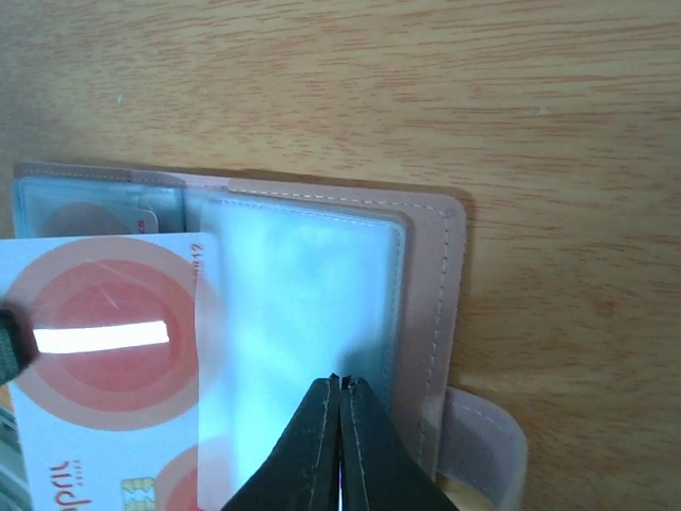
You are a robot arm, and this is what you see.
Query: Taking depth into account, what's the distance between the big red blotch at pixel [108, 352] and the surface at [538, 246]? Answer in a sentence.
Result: The actual distance between the big red blotch at pixel [108, 352] and the surface at [538, 246] is close to 10.6 centimetres.
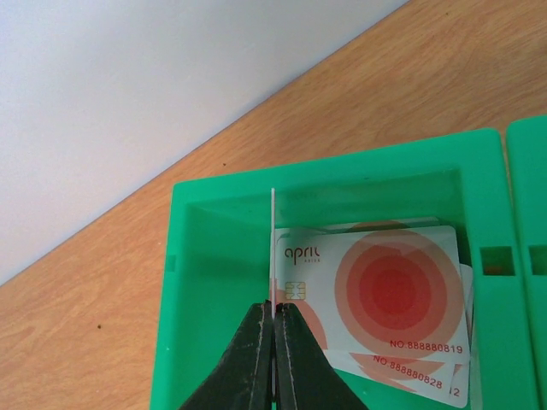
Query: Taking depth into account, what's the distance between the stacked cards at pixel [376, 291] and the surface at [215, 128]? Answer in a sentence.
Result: The actual distance between the stacked cards at pixel [376, 291] and the surface at [215, 128] is close to 16.6 centimetres.
